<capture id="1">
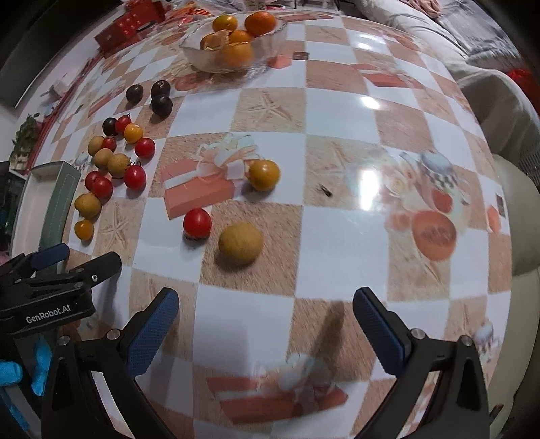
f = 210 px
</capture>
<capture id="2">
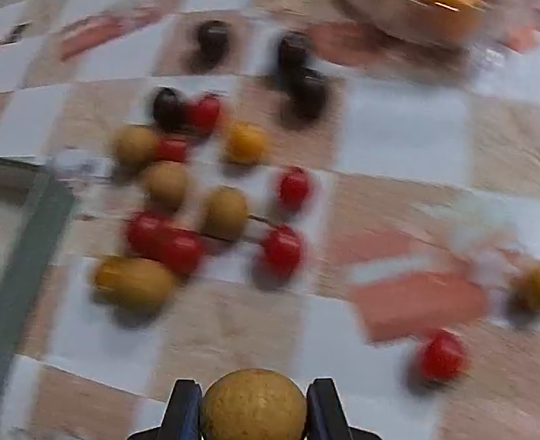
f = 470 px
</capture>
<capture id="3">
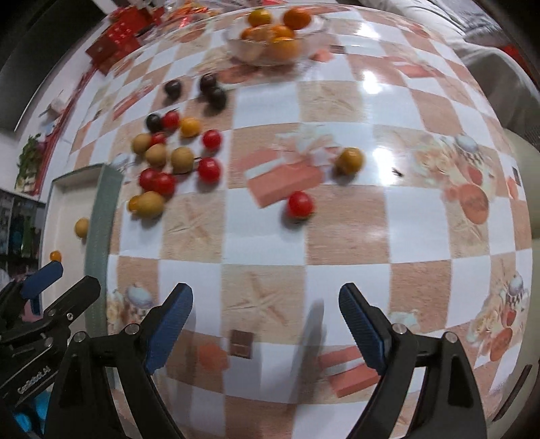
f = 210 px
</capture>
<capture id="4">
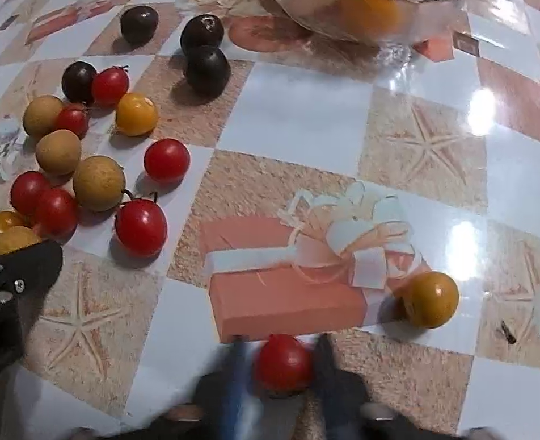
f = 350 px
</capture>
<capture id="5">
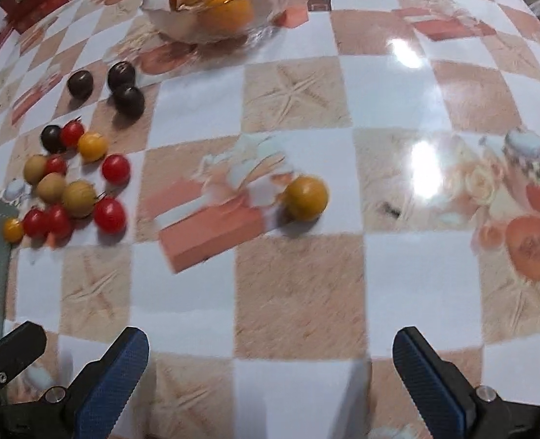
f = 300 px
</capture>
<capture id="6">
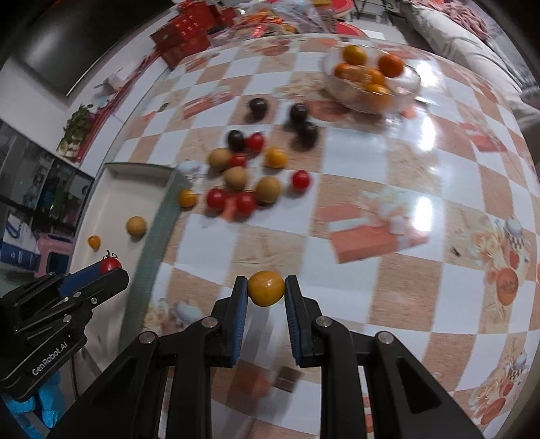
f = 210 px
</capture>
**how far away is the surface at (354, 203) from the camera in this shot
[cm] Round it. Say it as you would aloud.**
Eighteen centimetres.

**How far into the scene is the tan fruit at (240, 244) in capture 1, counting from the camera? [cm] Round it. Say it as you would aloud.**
Twelve centimetres.

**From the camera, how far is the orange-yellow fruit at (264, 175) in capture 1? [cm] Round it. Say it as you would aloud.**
Thirteen centimetres.

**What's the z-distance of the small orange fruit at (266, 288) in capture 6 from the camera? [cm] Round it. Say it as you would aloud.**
Eleven centimetres.

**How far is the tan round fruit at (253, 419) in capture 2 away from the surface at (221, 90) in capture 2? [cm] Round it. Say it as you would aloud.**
Twenty-two centimetres.

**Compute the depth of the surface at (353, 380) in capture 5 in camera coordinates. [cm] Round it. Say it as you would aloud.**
Thirteen centimetres.

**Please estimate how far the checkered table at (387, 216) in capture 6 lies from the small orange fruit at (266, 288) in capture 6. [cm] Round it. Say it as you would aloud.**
Thirteen centimetres.

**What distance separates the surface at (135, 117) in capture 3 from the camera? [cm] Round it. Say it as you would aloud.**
Twenty-three centimetres.

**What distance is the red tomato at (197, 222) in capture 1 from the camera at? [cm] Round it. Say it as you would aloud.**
Thirteen centimetres.

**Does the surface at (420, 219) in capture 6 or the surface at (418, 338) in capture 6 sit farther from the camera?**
The surface at (420, 219) in capture 6.

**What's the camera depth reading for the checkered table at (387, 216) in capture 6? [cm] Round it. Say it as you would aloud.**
Sixteen centimetres.

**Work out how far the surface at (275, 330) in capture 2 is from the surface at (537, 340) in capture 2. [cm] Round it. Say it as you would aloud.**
Twelve centimetres.

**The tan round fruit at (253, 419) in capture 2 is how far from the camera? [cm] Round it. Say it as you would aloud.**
Ten centimetres.

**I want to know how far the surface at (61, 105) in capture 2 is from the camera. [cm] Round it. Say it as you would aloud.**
Thirty-one centimetres.

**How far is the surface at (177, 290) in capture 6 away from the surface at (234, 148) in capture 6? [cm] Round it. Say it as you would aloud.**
Seventeen centimetres.

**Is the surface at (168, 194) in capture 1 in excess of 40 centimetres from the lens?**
No.

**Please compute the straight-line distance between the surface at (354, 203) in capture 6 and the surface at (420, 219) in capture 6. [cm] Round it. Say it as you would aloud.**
Seven centimetres.

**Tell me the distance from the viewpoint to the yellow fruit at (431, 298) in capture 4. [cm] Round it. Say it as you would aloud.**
Eleven centimetres.

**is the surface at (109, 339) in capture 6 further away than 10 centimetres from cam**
Yes.

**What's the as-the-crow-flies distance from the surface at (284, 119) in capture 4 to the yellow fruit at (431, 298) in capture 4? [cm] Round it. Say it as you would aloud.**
Eleven centimetres.

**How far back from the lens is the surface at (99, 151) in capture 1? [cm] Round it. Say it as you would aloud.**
Sixteen centimetres.

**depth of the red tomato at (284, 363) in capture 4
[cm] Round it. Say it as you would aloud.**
Eleven centimetres.

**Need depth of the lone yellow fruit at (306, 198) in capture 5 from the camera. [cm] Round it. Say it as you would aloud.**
Fourteen centimetres.

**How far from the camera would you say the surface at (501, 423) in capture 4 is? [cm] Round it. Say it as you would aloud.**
Ten centimetres.

